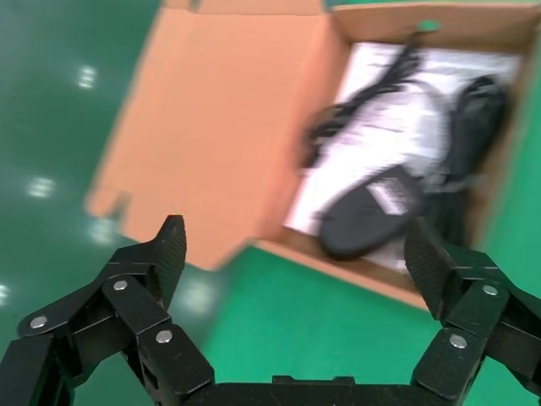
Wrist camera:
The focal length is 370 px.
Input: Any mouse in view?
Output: Yes
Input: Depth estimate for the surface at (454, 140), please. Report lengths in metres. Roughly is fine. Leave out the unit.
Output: 0.30
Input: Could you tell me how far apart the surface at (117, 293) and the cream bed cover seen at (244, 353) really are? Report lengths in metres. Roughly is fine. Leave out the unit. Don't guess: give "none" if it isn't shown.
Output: none
